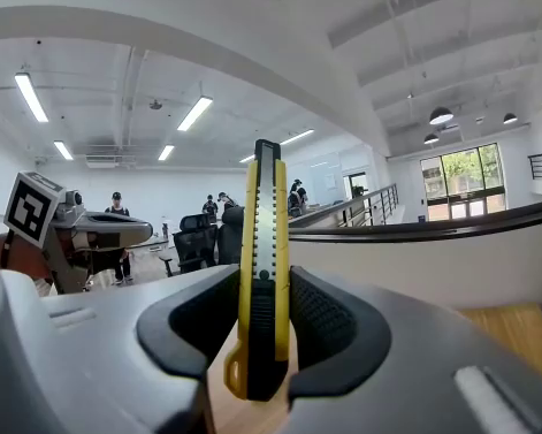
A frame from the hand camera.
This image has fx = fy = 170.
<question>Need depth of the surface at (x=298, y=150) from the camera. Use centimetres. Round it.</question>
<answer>About 584 centimetres.</answer>
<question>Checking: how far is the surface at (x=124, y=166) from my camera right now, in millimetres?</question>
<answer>Around 4569 millimetres.</answer>
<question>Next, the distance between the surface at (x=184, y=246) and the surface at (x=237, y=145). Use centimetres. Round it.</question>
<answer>It's about 573 centimetres.</answer>
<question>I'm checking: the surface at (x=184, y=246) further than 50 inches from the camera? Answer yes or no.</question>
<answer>Yes.</answer>
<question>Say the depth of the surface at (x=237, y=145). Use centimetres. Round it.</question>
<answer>Its depth is about 648 centimetres.</answer>
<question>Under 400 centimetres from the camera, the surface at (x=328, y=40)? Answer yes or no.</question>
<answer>Yes.</answer>
